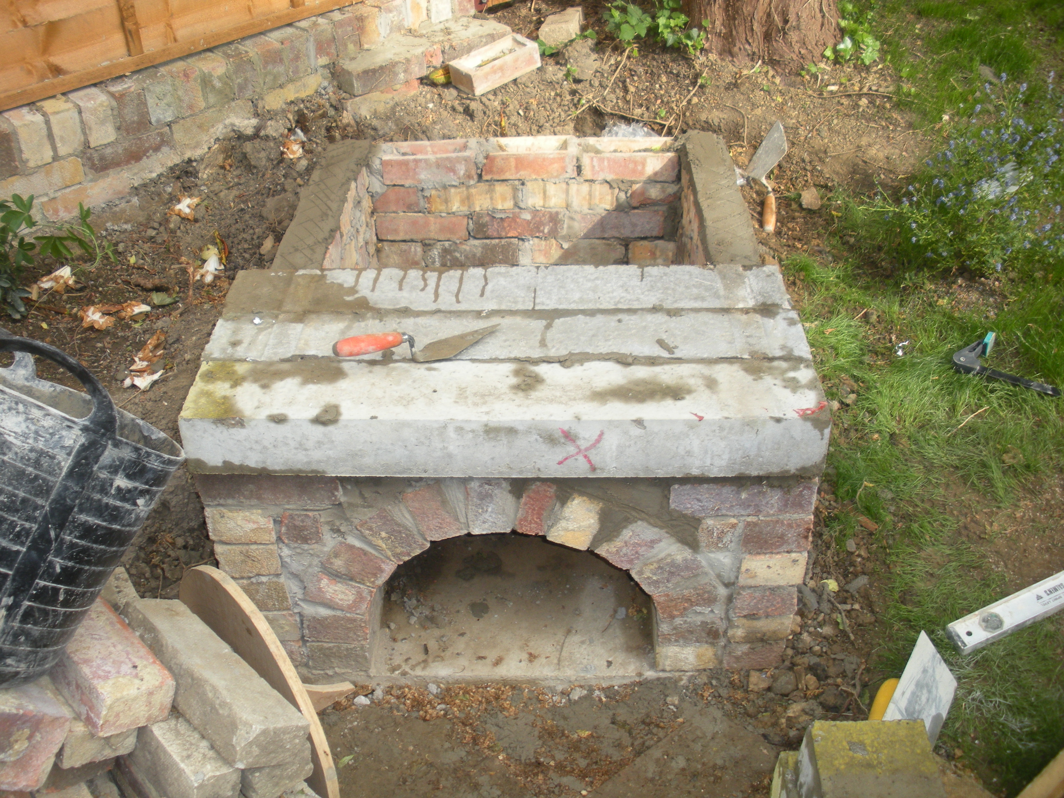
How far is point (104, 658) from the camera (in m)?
1.609
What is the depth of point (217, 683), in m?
1.415
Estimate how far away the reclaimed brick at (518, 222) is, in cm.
270.3
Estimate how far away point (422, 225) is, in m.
2.617
